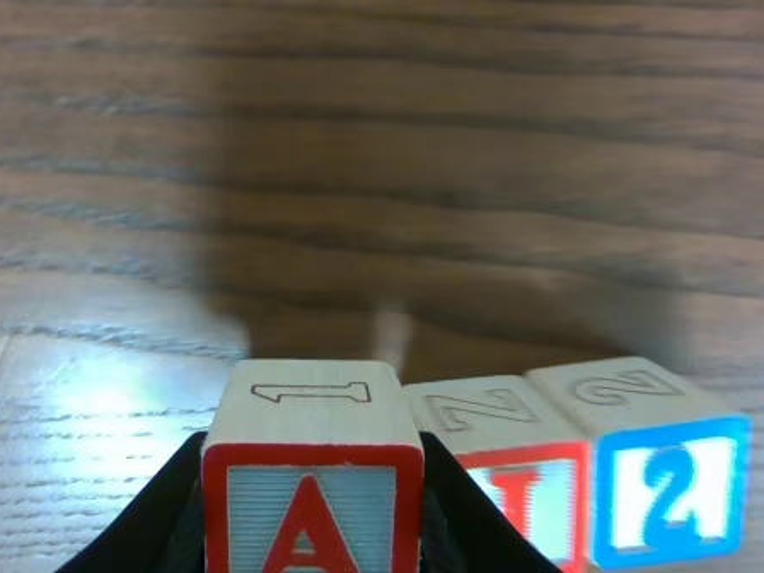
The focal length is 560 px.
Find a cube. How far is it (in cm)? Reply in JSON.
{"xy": [312, 454], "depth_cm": 7.3}
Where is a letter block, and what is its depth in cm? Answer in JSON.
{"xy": [517, 445], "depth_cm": 10.0}
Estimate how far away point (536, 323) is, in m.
0.126
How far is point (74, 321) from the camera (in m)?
0.119
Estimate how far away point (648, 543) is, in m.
0.105
